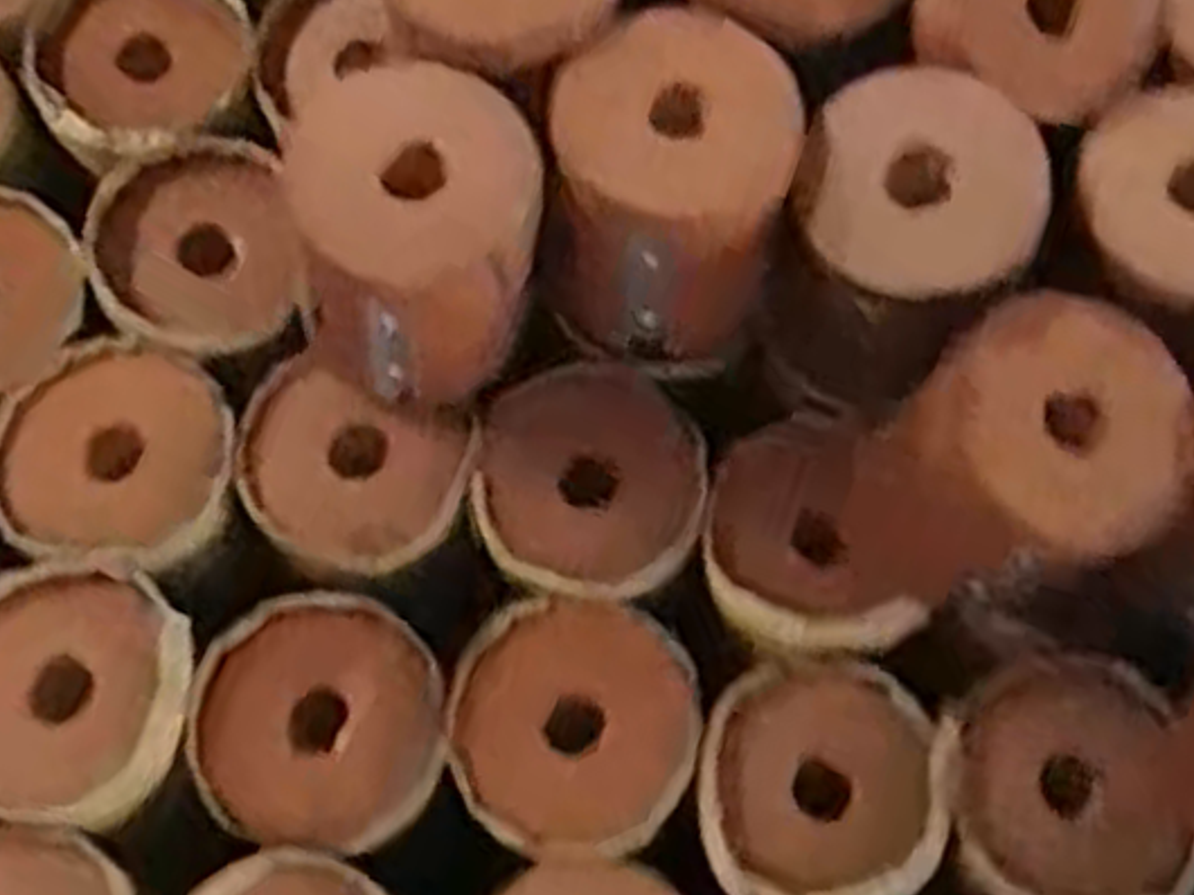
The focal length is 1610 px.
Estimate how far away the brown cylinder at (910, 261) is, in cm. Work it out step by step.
Edges: (895, 66), (895, 402)
True size ≈ 11.4 cm
Size in the image = 402 - 66 = 336 px
Distance from the camera = focal length · true size / size in the image = 1610 · 11.4 / 336 = 54.6 cm
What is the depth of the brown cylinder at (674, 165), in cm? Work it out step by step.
Edges: (674, 7), (674, 369)
True size ≈ 12.5 cm
Size in the image = 369 - 7 = 362 px
Distance from the camera = focal length · true size / size in the image = 1610 · 12.5 / 362 = 55.6 cm
